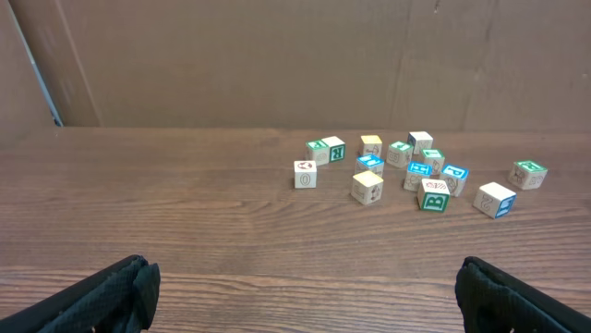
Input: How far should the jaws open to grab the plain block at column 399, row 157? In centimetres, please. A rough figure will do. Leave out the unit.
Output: 4
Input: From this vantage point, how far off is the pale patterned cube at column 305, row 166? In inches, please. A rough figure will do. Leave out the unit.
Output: 17
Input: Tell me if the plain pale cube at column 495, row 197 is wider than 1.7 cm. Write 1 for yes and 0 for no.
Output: 1
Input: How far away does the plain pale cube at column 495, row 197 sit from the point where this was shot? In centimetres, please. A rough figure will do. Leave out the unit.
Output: 36
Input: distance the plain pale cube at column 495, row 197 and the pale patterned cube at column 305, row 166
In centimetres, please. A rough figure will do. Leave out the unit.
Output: 24
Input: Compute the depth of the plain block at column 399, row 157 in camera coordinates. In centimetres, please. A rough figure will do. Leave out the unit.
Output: 48
